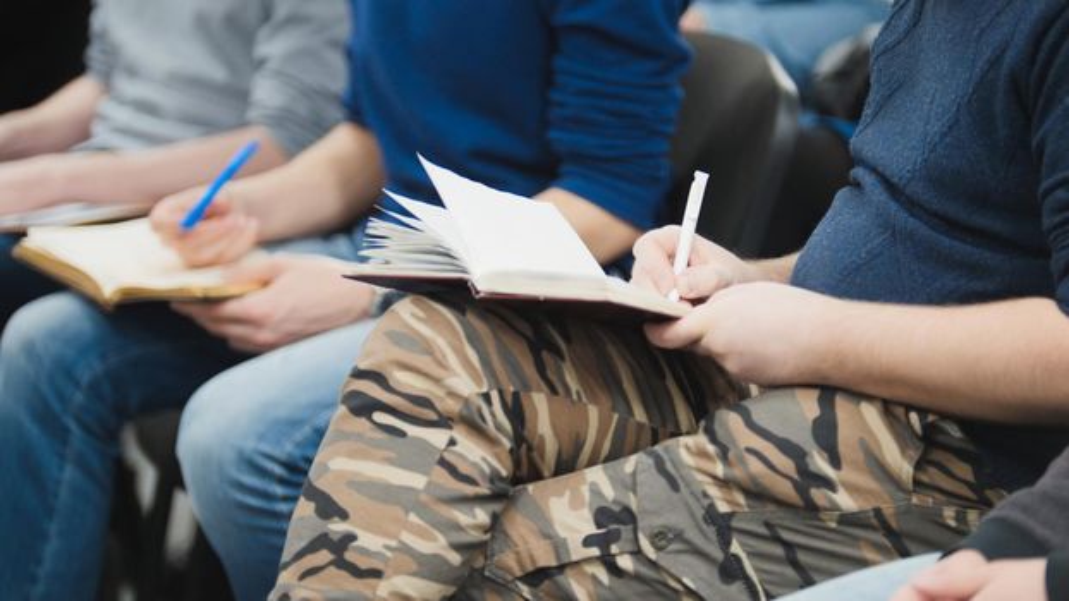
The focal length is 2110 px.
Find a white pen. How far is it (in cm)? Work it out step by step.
Position in the image: (688, 227)
Endpoints: (672, 301), (702, 172)
Apparent span = sqrt((702 - 672)^2 + (301 - 172)^2) = 132 px
Real span ≈ 11.5 cm
Depth = focal length * real span / apparent span = 2110 * 11.5 / 132 = 183.8 cm
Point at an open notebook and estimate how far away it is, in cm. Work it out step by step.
Position in the image: (495, 251)
Endpoints: (372, 220), (688, 309)
Apparent span = sqrt((688 - 372)^2 + (309 - 220)^2) = 328 px
Real span ≈ 26.9 cm
Depth = focal length * real span / apparent span = 2110 * 26.9 / 328 = 173.0 cm
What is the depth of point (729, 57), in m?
2.168
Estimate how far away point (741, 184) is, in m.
2.125
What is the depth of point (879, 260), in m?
1.762
